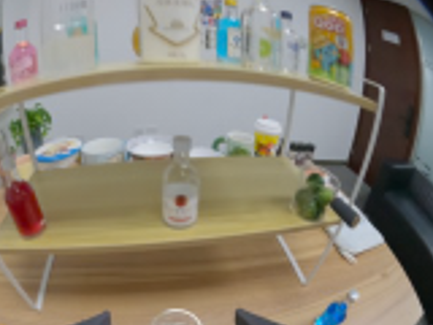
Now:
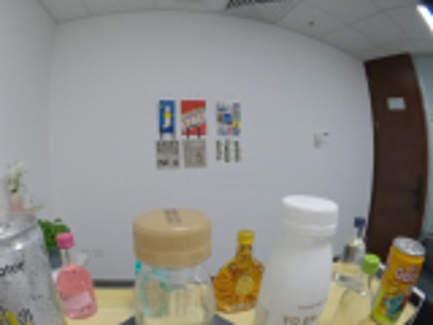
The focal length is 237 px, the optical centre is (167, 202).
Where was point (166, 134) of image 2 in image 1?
hidden
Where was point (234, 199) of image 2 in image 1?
[215, 85]
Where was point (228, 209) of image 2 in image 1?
[209, 95]
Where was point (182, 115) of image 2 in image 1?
hidden
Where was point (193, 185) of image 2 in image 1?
hidden
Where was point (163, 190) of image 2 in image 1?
hidden
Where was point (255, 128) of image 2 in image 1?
hidden
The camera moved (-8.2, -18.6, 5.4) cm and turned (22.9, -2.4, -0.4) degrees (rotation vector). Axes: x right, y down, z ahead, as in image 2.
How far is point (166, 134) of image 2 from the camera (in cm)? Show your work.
Match in image 1: hidden, so can't triangulate
Depth by eye: about 186.3 cm
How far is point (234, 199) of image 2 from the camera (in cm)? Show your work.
Match in image 1: (215, 85)
Lens distortion: too large to triangulate
Depth by eye: about 201.6 cm
